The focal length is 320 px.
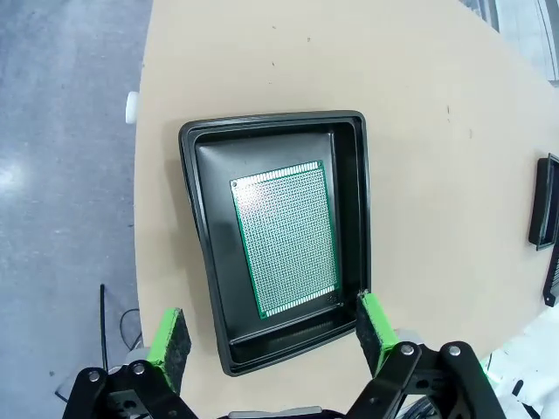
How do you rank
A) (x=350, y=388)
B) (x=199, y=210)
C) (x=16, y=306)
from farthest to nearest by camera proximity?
(x=16, y=306), (x=350, y=388), (x=199, y=210)

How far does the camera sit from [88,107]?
2.930 ft

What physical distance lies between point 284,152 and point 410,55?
182mm

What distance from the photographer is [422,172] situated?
1.026 feet

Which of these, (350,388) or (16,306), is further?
(16,306)

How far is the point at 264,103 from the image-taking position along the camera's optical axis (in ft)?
0.75

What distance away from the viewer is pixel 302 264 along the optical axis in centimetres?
26.7

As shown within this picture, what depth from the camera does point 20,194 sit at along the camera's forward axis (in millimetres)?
832

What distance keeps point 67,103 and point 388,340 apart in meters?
1.15

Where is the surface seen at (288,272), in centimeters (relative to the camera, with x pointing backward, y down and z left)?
(-26.3, 5.0, -0.8)

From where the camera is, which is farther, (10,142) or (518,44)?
(518,44)

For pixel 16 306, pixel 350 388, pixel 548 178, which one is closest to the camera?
pixel 350 388

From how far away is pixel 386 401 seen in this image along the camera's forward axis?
7.5 cm

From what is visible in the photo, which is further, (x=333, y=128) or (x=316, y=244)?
(x=316, y=244)

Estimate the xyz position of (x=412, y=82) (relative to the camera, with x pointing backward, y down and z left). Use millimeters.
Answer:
(-288, -136, -138)

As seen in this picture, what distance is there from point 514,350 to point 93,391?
3.986 feet

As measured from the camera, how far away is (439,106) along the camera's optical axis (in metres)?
0.31

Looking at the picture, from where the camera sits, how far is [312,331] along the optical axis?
262mm

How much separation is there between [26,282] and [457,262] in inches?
50.40

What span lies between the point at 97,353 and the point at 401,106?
51.10 inches

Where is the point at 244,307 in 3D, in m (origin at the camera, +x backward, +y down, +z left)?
(-0.252, 0.078, 0.029)

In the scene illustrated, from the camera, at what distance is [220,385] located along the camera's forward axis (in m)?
0.26

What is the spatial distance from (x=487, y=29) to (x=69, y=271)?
131.5 centimetres
